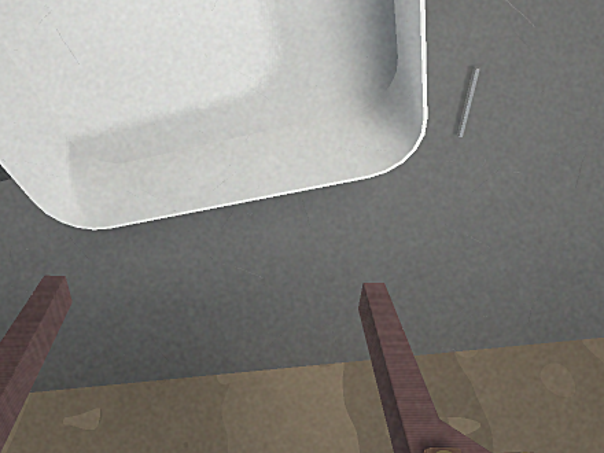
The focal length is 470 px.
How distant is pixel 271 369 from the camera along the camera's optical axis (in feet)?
2.329

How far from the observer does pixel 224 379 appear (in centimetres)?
71.0

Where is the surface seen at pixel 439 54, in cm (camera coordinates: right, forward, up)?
(9.9, 34.9, 12.5)

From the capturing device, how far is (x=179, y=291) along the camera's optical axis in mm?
551

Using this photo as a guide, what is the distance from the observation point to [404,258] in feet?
1.725

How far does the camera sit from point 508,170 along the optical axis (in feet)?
1.440

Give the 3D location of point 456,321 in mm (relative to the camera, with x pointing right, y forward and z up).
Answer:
(197, 630, -123)

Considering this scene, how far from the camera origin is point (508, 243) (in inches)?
20.32

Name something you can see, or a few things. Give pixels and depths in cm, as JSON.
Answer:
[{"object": "bin", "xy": [153, 30], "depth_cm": 31.4}]

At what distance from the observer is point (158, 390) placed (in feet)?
2.338

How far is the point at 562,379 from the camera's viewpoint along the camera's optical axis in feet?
2.122
